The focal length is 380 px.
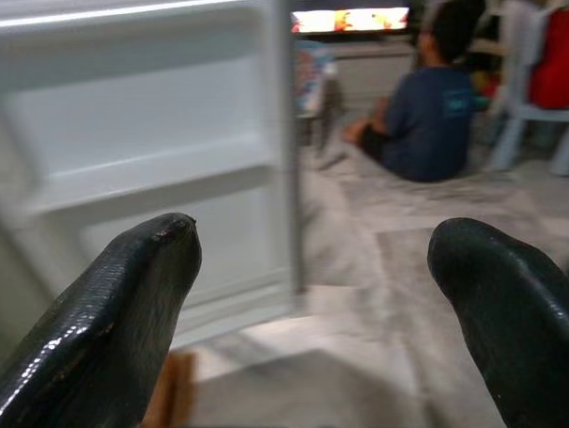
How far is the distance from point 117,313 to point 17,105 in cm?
51.1

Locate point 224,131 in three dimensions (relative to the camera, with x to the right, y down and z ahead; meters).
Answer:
(-0.086, -0.120, 0.558)

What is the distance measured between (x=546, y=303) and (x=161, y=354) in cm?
7.6

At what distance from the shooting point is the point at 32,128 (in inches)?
18.94

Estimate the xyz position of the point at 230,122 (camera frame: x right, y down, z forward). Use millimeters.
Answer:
(-78, -131, 553)

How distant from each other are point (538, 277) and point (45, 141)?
0.564 metres

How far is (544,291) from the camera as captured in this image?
0.066 meters

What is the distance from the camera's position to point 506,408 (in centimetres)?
7.5

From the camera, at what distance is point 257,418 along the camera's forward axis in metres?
0.869

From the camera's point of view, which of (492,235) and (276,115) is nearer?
(492,235)

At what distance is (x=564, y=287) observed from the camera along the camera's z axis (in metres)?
0.067

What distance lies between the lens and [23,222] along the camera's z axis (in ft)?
1.760

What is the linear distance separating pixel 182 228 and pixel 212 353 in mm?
983

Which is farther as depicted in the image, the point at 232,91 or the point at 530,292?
the point at 232,91

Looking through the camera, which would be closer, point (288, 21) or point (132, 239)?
point (132, 239)

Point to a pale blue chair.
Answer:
[541, 113]

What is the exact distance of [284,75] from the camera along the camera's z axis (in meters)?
0.499

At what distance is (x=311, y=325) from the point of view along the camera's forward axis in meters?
1.037
